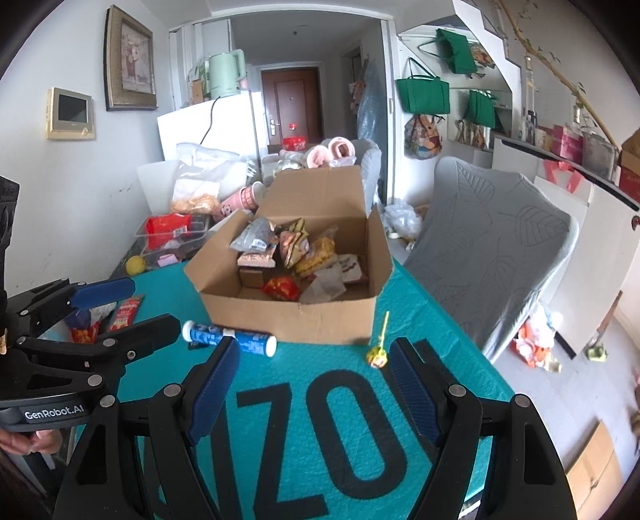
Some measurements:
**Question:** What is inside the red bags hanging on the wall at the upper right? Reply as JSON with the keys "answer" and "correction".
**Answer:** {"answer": null, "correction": "The bags hanging at the upper right are green, not red, and their contents can't be seen."}

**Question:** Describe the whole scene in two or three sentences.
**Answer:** A robot's black gripper with blue pads reaches over a table with a teal cover, where an open cardboard box holds packaged snacks. A blue tube and a yellow lollipop lie on the table near the box, and more packages are piled behind it. Beyond the table are a chair with a grey cover, green bags hanging up and a brown door.

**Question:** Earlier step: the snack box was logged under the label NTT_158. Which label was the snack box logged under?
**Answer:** NTT_158

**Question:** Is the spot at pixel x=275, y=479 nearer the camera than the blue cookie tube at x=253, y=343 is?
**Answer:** Yes.

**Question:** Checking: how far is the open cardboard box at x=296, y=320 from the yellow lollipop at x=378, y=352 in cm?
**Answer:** 11.0 centimetres.

